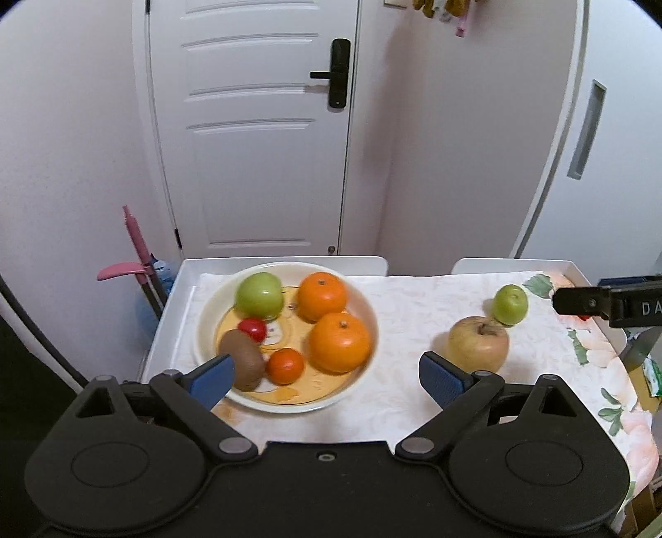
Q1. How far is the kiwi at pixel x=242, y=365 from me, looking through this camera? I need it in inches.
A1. 10.2 in.

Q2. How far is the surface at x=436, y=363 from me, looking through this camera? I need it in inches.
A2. 4.7 in.

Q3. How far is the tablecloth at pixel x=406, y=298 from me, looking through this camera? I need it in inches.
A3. 15.7 in.

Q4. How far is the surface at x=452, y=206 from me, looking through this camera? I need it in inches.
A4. 29.2 in.

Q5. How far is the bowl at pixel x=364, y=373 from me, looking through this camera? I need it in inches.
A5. 10.8 in.

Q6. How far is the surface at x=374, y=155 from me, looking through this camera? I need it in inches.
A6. 45.2 in.

